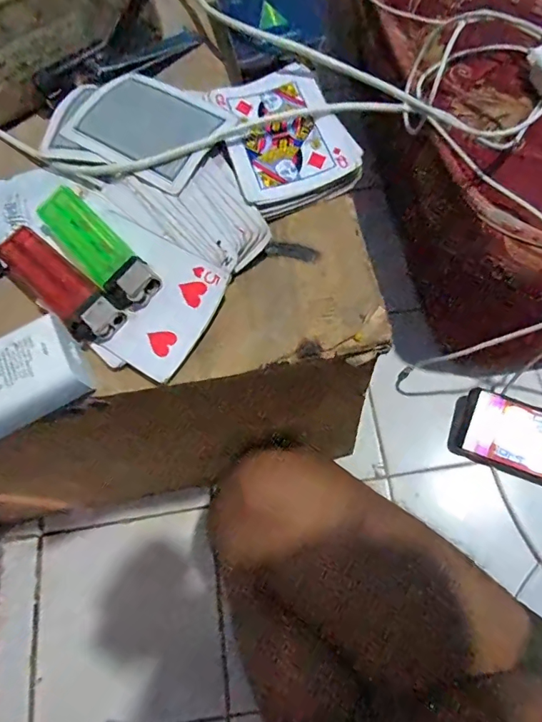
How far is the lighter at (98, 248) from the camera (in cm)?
23.3
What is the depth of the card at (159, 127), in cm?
26.3
